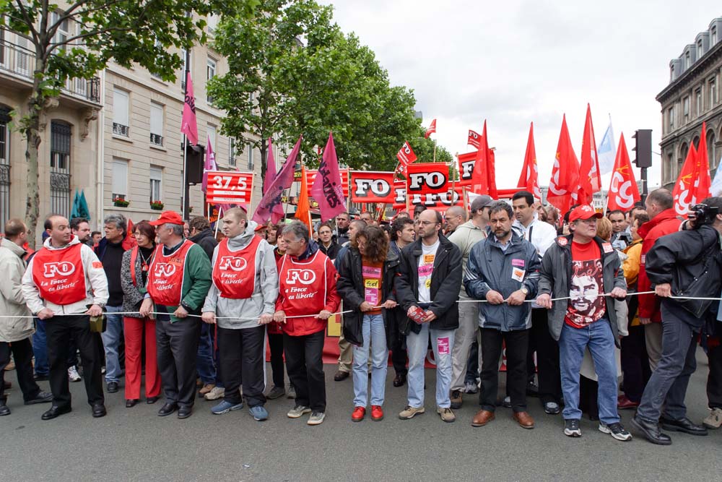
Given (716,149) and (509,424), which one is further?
(716,149)

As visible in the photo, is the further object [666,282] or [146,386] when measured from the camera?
[146,386]

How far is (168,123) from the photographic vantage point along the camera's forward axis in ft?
81.0

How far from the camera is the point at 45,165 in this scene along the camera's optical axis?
60.2ft

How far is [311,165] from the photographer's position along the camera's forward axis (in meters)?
21.1

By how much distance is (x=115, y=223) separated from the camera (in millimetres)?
5973

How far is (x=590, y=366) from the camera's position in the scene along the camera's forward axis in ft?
15.5

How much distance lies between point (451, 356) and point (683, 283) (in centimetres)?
212

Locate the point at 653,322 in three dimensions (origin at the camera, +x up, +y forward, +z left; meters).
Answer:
(-0.77, 4.84, -2.76)

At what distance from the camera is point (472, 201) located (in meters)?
5.80

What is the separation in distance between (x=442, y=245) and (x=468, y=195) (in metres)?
4.46

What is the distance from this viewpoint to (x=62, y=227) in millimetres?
5094

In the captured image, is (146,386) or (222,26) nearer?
(146,386)

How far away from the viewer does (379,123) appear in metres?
29.3

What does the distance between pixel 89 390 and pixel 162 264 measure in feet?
4.78

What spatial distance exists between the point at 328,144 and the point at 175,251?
12.1 ft

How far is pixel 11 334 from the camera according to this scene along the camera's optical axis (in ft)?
17.1

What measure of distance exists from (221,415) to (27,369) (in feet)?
7.32

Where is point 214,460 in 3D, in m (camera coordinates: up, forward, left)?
(-1.73, 4.04, 1.16)

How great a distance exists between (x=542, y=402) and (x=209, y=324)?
3878mm

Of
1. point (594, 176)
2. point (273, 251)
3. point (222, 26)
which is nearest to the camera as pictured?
point (273, 251)

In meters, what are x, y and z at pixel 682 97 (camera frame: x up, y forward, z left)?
(13.99, 49.81, -31.31)

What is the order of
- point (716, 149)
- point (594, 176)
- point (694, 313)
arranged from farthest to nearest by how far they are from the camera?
1. point (716, 149)
2. point (594, 176)
3. point (694, 313)
